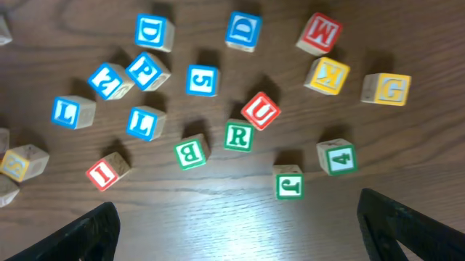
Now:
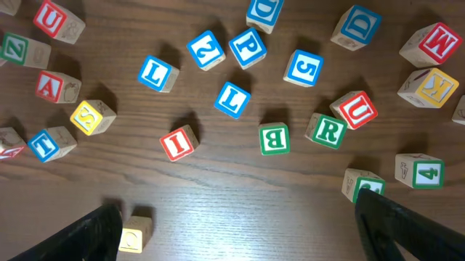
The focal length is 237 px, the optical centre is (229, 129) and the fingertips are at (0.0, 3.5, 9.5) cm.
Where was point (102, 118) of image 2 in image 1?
[29, 163]
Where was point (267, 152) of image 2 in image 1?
[186, 167]
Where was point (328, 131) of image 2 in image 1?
[237, 136]
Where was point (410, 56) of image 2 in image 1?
[304, 47]
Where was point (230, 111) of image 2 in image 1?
[142, 135]
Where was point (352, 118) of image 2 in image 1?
[257, 120]
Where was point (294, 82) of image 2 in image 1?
[197, 95]
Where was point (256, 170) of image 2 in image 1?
[189, 182]
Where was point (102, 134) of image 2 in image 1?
[40, 176]
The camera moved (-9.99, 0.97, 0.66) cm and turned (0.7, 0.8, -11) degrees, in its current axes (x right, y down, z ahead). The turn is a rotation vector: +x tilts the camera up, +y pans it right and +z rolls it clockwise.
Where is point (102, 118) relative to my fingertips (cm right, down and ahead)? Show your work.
In image 1: (29, 163)
Lens distortion: small
Corrected for the turn = (29, 163) rotated by (-0.7, -0.8, 11) degrees = (20, 127)
Shift in x = 20 − 102 = -82 px
Pixels from centre = 20 − 229 = -209 px
Depth = (focal length × move right − pixels from centre × move ahead) / shift = (237 × (-9.99) − (-209) × 0.66) / (-82) = (-2367.63 − (-137.94)) / (-82) = -2229.69 / (-82) = 27.2 cm
Right of the camera ≈ -14.8 cm
Down from the camera ≈ -1.2 cm
From the fingertips = (right, down, depth) − fingertips = (-14.8, -1.2, 27.2) − (0.0, 3.5, 9.5) = (-14.8, -4.7, 17.7) cm
Is that point where the fingertips would close? no
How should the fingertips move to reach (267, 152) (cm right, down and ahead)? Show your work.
In image 1: (186, 167)
Lens distortion: small
Corrected for the turn = (186, 167) rotated by (-0.7, -0.8, 11) degrees = (176, 161)
Shift in x = 176 − 267 = -91 px
Pixels from centre = 176 − 229 = -53 px
Depth = (focal length × move right − pixels from centre × move ahead) / shift = (237 × (-9.99) − (-53) × 0.66) / (-91) = (-2367.63 − (-34.98)) / (-91) = -2332.65 / (-91) = 25.6 cm
Right of the camera = (x − centre x) × depth / focal length = (267 − 229) × 25.6 / 237 = 4.1 cm
Down from the camera = (y − centre y) × depth / focal length = (152 − 129) × 25.6 / 237 = 2.5 cm
From the fingertips = (right, down, depth) − fingertips = (4.1, 2.5, 25.6) − (0.0, 3.5, 9.5) = (4.1, -1.0, 16.1) cm
Is that point where the fingertips would close? no
